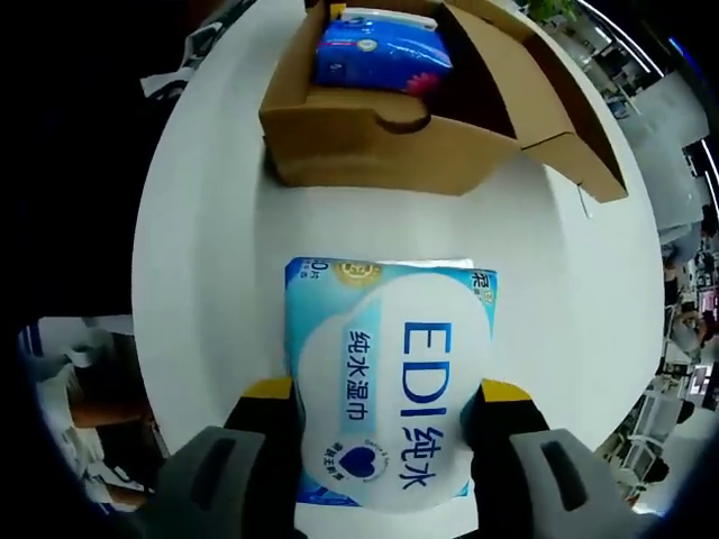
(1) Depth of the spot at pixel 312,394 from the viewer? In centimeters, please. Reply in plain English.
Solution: The spot at pixel 312,394 has a depth from the camera of 8.2 cm.
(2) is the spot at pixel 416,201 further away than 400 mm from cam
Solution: no
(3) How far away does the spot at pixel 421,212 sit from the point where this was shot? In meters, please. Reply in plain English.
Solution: The estimated depth of the spot at pixel 421,212 from the camera is 0.193 m.
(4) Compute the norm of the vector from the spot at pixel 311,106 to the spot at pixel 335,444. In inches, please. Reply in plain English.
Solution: The segment joining the spot at pixel 311,106 and the spot at pixel 335,444 has a length of 6.1 in.
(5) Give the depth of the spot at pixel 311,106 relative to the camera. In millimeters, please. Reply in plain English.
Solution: The spot at pixel 311,106 is at a depth of 93 mm.
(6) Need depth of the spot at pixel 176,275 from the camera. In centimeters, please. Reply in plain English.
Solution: The camera sees the spot at pixel 176,275 at a depth of 15.8 cm.
